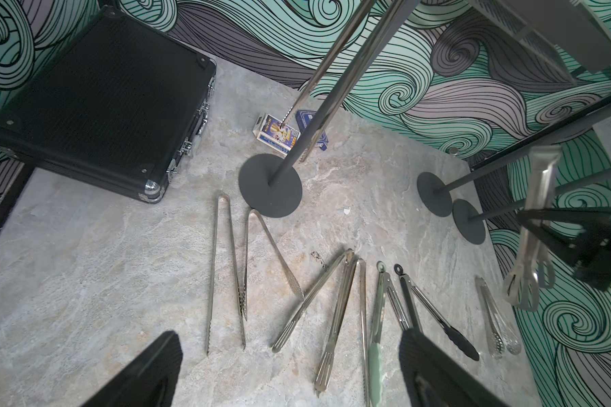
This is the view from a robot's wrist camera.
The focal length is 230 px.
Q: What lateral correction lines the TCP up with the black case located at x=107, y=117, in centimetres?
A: Laterally, the black case located at x=107, y=117 lies away from the gripper tips by 28.2 cm to the left.
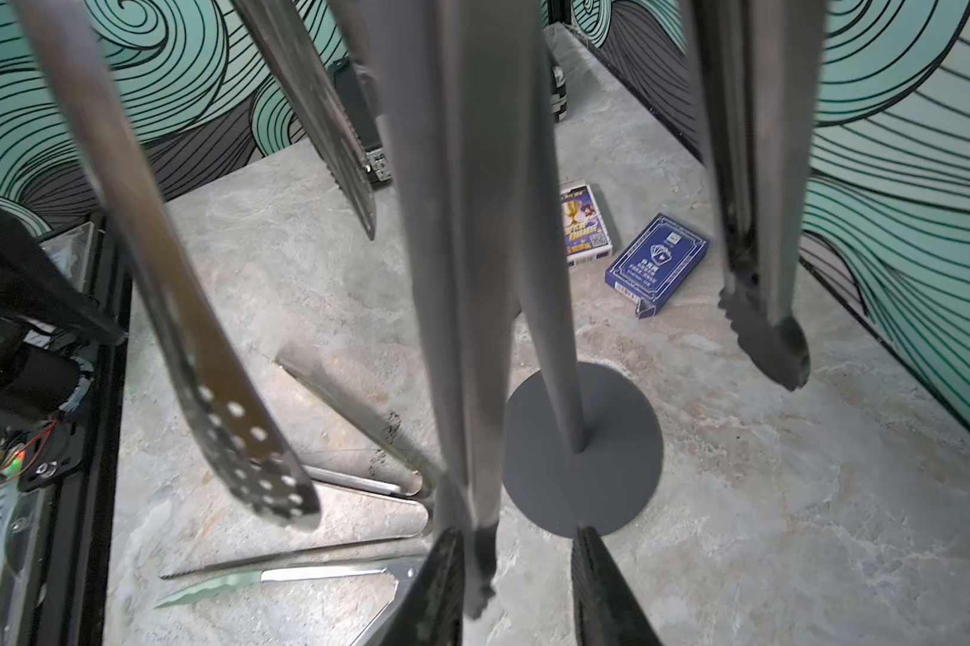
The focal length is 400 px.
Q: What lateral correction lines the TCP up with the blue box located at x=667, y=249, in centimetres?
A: Laterally, the blue box located at x=667, y=249 lies away from the gripper tips by 15.9 cm to the right.
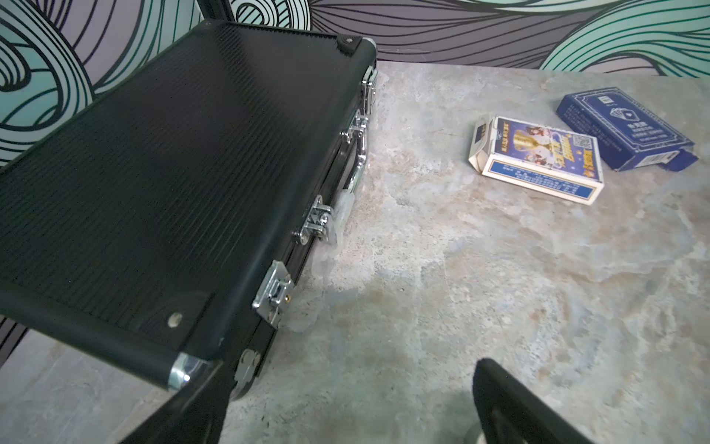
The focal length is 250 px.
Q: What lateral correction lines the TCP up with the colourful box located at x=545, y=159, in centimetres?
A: Laterally, the colourful box located at x=545, y=159 lies away from the gripper tips by 17.4 cm to the right.
